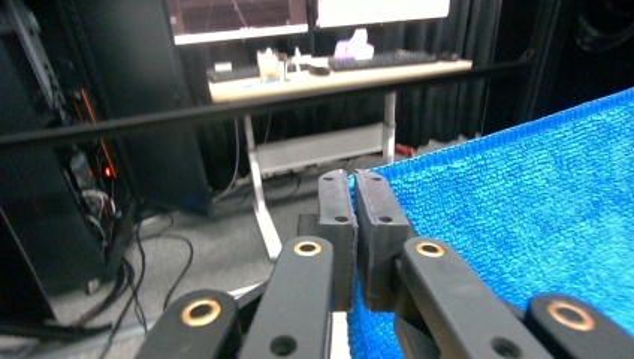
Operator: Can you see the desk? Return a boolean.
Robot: True
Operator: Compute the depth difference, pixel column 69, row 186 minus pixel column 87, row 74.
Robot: -0.35 m.
